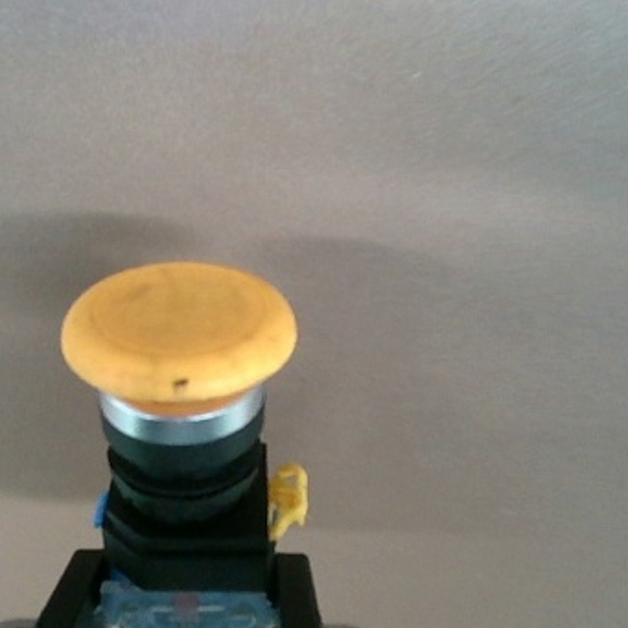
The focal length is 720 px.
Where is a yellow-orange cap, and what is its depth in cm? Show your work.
Position in the image: (174, 337)
Opposite edges: (61, 337), (295, 337)
Size in the image = 295 - 61 = 234 px
True size ≈ 3.8 cm
Distance = focal length × true size / size in the image = 720 × 3.8 / 234 = 11.7 cm
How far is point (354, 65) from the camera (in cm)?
15.0
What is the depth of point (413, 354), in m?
0.181
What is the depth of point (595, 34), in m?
0.146
